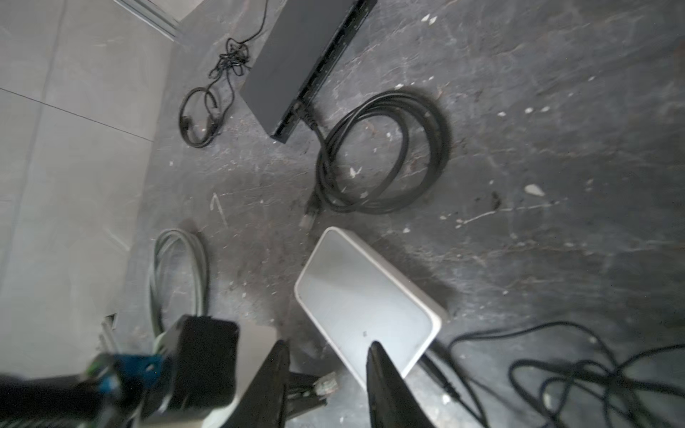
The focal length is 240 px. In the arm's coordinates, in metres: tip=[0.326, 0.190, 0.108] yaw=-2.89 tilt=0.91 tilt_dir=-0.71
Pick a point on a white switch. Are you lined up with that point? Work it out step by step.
White switch: pixel (364, 296)
Where the gripper would land if lowered vertically: (396, 320)
Offset right in the image ≈ -0.022 m
Offset up in the image ≈ 0.014 m
Image right, in the arm's axes = (cos(yaw), sin(yaw)) = (cos(-2.89), sin(-2.89)) = (-0.969, -0.249)
Image up, in the arm's axes = (-sin(yaw), cos(yaw)) = (0.249, -0.969)
Move = offset right · image right + offset up · image up = -0.022 · (-0.969, -0.249) + 0.014 · (0.249, -0.969) = (0.025, -0.008) m
Goal = tip + move = (0.326, 0.190) + (0.025, -0.008) = (0.351, 0.182) m
Distance to move = √(0.025² + (-0.008)²) = 0.026 m
Lined up (within 0.02 m)? 0.026 ≥ 0.02, so no
